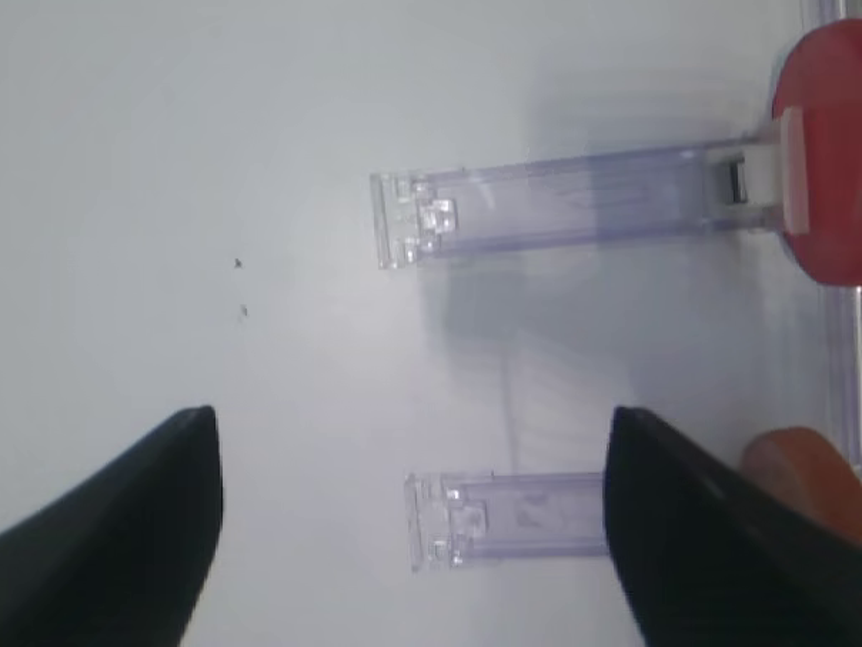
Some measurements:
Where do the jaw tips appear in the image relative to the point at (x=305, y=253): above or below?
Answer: below
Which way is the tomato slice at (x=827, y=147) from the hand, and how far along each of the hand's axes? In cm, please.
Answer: right: 12.4 cm, then up: 2.8 cm, then forward: 10.4 cm
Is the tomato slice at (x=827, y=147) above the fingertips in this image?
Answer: yes
